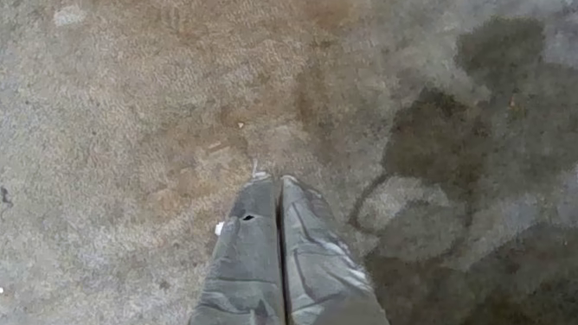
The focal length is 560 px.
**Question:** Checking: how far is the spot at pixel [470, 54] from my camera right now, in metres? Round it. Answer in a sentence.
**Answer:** Looking through the camera, the spot at pixel [470, 54] is about 0.52 metres away.

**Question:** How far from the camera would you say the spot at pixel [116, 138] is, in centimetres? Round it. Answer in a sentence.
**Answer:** The distance from the camera to the spot at pixel [116, 138] is 49 centimetres.

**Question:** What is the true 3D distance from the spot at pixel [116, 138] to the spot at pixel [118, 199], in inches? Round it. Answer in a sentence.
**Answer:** The real-world distance between the spot at pixel [116, 138] and the spot at pixel [118, 199] is approximately 2 inches.

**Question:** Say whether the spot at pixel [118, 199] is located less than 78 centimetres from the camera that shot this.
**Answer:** Yep

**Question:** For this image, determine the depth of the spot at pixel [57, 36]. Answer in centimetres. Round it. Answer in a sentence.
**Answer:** The spot at pixel [57, 36] lies at roughly 48 centimetres from the camera.

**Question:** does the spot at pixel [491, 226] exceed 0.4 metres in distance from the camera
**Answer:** Yep

